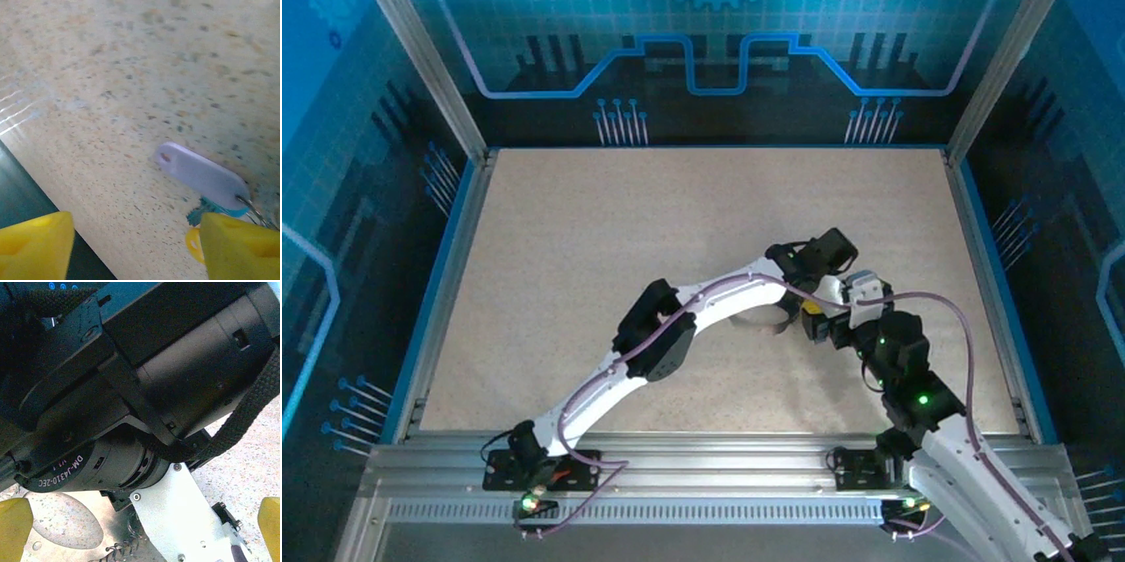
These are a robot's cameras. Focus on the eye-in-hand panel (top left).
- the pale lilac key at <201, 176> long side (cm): 4.4
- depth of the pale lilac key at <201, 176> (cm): 10.7
